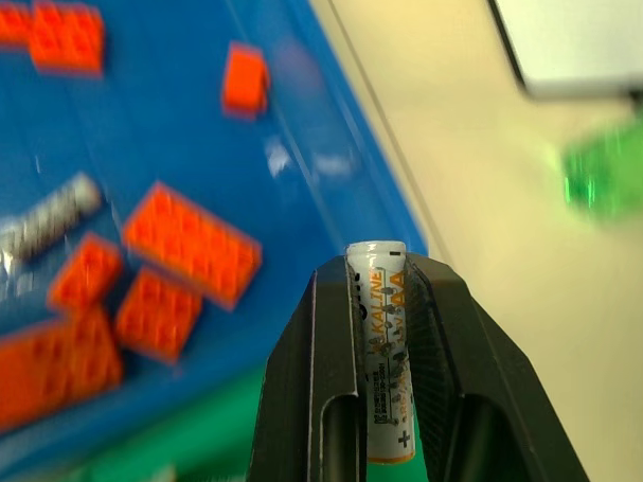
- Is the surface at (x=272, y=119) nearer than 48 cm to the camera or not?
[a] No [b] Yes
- [b]
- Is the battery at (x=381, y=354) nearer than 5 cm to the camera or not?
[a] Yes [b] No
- [b]
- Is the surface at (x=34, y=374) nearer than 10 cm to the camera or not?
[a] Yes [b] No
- [b]
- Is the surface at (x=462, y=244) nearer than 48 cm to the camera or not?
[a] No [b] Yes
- [b]
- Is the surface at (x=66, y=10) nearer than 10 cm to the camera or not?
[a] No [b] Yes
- [a]
